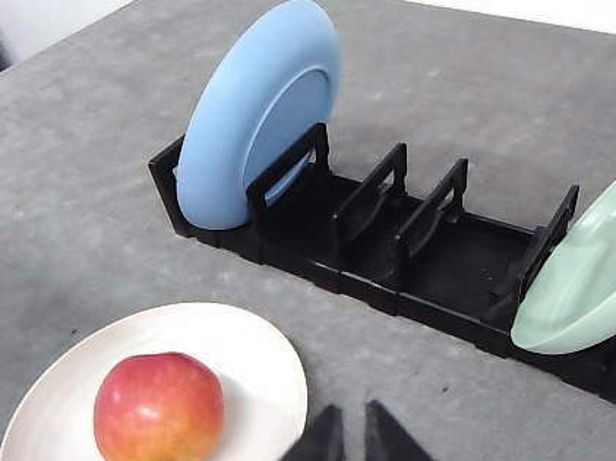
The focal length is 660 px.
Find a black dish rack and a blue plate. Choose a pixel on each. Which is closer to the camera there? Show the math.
Black dish rack: pixel (425, 261), depth ≈ 53.1 cm
Blue plate: pixel (269, 90), depth ≈ 46.5 cm
Depths: 46.5 < 53.1
Closer to the camera: blue plate
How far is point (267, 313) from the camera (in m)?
0.52
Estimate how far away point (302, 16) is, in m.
0.48
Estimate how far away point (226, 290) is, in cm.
54.5
